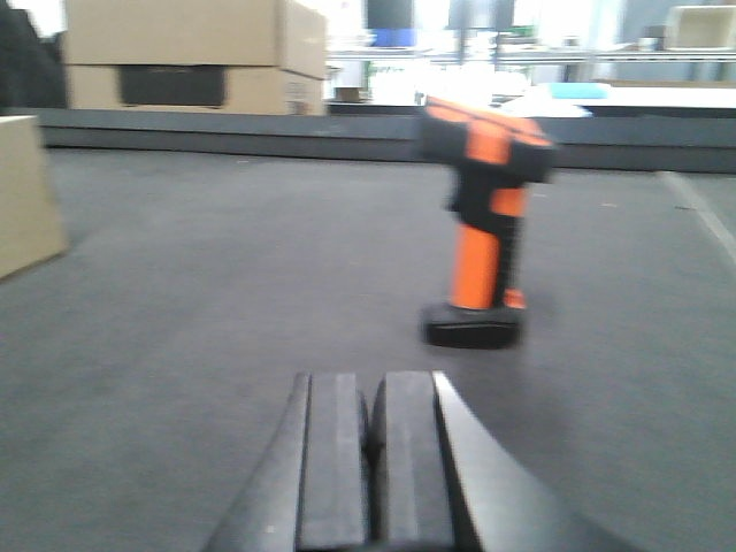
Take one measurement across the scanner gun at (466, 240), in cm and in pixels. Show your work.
Actual size ≈ 18.1 cm
Endpoints: (447, 346), (491, 110)
Size in the image = √((491 − 447)² + (346 − 110)²) = 240 px
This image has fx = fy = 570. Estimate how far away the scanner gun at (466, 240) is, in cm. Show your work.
Depth = focal length × actual size / size in the image = 570 × 18.1 / 240 = 43.0 cm
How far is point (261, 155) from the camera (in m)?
1.14
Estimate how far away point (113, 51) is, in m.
1.16
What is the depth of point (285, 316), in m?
0.50
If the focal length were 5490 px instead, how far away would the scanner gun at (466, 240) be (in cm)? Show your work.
Depth = focal length × actual size / size in the image = 5490 × 18.1 / 240 = 414.0 cm
